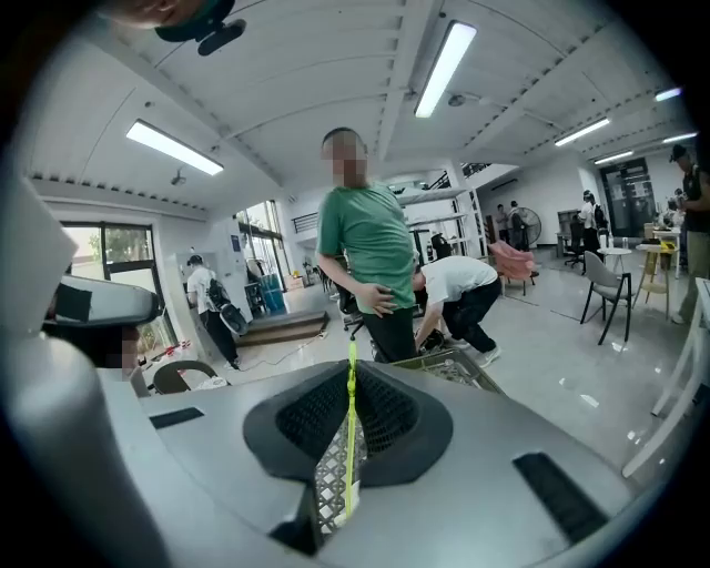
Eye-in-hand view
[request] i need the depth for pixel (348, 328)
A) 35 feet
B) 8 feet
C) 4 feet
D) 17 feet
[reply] B
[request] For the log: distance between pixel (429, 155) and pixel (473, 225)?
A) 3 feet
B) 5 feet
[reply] B
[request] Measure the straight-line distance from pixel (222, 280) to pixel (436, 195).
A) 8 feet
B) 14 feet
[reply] B
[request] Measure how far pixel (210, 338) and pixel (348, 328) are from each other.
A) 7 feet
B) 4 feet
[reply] A
